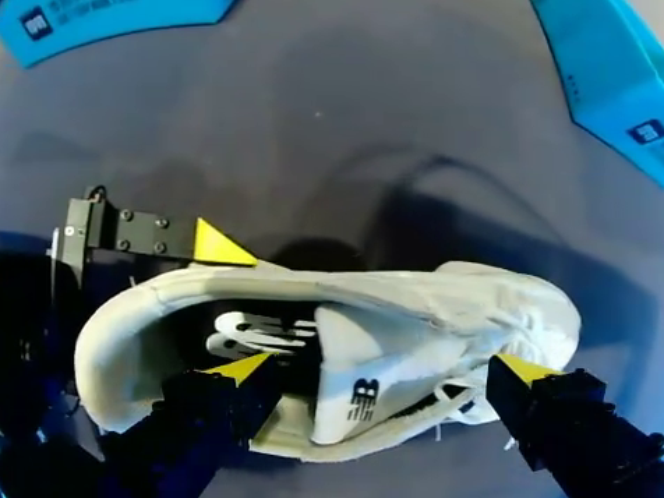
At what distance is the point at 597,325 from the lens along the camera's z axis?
0.720 ft

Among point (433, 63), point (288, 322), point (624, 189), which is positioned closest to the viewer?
point (288, 322)

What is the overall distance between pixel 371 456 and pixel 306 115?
0.844ft

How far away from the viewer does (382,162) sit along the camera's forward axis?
0.204m

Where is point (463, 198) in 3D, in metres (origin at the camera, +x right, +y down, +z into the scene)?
(0.101, -0.040, 0.209)

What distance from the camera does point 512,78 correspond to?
0.776ft

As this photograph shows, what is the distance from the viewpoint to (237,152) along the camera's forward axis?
0.191 metres

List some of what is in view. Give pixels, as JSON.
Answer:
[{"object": "tongue", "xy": [345, 396]}]

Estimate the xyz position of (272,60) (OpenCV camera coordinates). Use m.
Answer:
(-0.055, -0.152, 0.203)

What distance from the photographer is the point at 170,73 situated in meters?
0.191

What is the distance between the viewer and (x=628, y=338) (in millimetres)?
227

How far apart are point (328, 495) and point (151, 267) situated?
21.1 centimetres

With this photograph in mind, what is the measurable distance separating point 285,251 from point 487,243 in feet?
0.502

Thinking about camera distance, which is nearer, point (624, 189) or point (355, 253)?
point (355, 253)

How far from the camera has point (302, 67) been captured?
0.672 ft

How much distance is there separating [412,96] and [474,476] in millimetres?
343

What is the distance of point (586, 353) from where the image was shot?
0.699ft

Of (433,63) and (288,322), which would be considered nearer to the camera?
(288,322)
